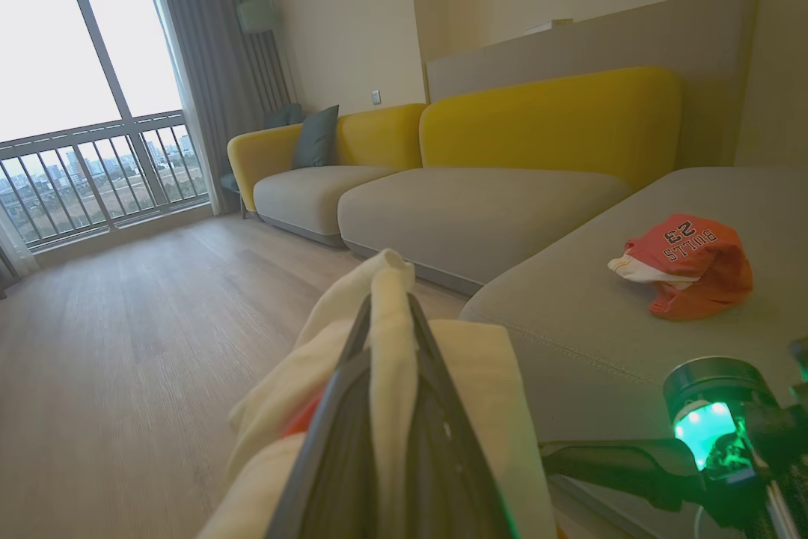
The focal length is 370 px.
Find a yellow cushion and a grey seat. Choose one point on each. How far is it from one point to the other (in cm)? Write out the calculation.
Yellow cushion: at (592, 122), depth ≈ 127.7 cm
Grey seat: at (299, 193), depth ≈ 206.7 cm
Gap in the image plane ≈ 125.1 cm
Depth gap = 206.7 - 127.7 = 79.0 cm
Total distance = sqrt(gap in the image plane^2 + depth gap^2) = sqrt(125.1^2 + 79.0^2) = 148.0 cm
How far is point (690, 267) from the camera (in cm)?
45.1
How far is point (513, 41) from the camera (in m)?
1.693
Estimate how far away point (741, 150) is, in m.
1.318
